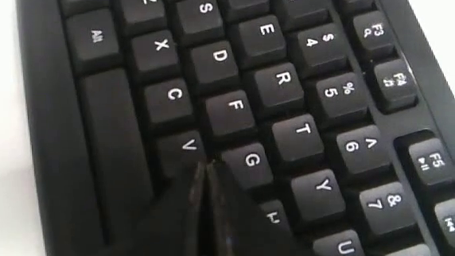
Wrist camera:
**How far must the end effector travel sideways and vertically to aim directly at the keyboard at <265, 49>?
a: 2 cm to the right and 4 cm down
b: 2 cm to the left and 4 cm down
c: 2 cm to the right and 4 cm up
d: 2 cm to the left and 4 cm up**
c

**remaining fingertip advance to the keyboard at <265, 49>?
a: 5 cm
b: 2 cm
c: 7 cm
d: 3 cm**
d

